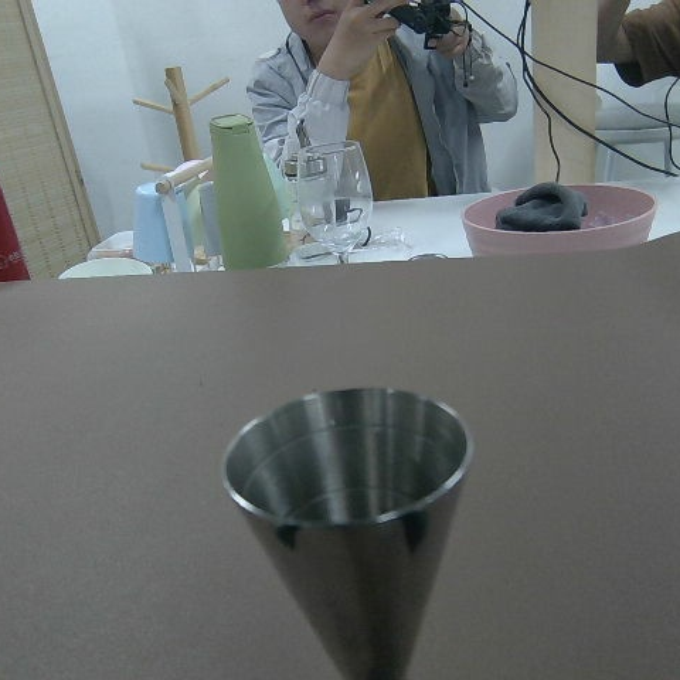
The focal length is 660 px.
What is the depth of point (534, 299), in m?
0.472
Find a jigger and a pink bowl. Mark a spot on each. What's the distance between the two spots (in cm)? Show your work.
Jigger: at (343, 480), depth ≈ 15.0 cm
Pink bowl: at (616, 233), depth ≈ 61.5 cm
Gap across the image ≈ 30.1 cm
Depth gap = 61.5 - 15.0 = 46.5 cm
Distance = √(gap across the image² + depth gap²) = √(30.1² + 46.5²) = 55.4 cm
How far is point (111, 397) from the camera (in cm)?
42.7
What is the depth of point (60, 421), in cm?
40.7
